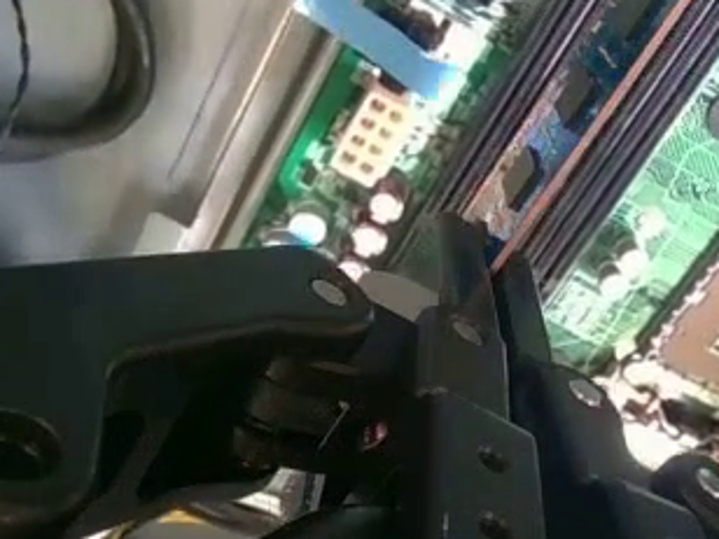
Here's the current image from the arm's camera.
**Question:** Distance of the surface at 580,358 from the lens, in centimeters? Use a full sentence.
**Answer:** From the viewpoint of this photo, the surface at 580,358 is 22.4cm away.

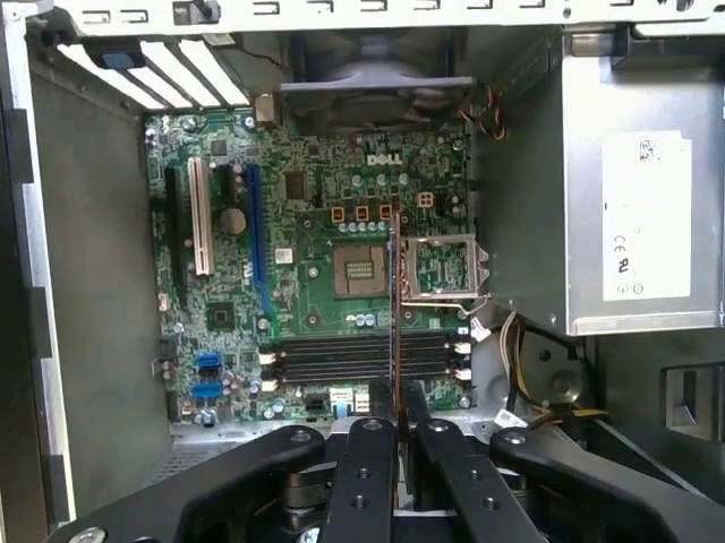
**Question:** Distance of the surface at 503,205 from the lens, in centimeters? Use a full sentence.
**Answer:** From the viewpoint of this photo, the surface at 503,205 is 29.1cm away.

